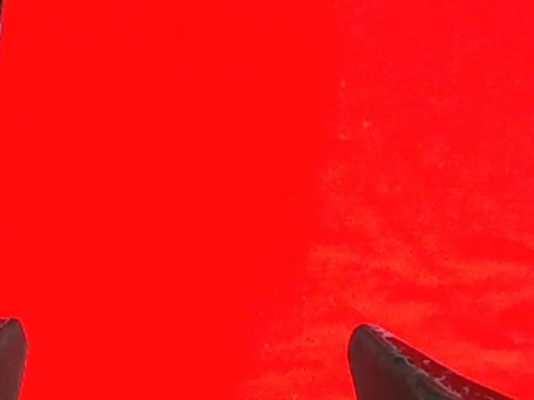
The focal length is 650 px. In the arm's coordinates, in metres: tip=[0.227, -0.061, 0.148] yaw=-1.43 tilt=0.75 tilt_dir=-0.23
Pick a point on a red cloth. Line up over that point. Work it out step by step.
Red cloth: at (318, 95)
Spot straight below the gripper: (86, 245)
Offset right in the image ≈ 0.106 m
Offset up in the image ≈ 0.067 m
Image right, in the arm's axes = (cos(yaw), sin(yaw)) = (cos(-1.43), sin(-1.43)) = (0.140, -0.990)
Image up, in the arm's axes = (-sin(yaw), cos(yaw)) = (0.990, 0.140)
Move = offset right × image right + offset up × image up = 0.106 × (0.140, -0.990) + 0.067 × (0.990, 0.140) = (0.081, -0.096) m
Target = tip + move = (0.227, -0.061) + (0.081, -0.096) = (0.308, -0.157) m
Length of the move = √(0.081² + (-0.096)²) = 0.126 m
Already lined up (within 0.02 m)? 0.126 ≥ 0.02, so no
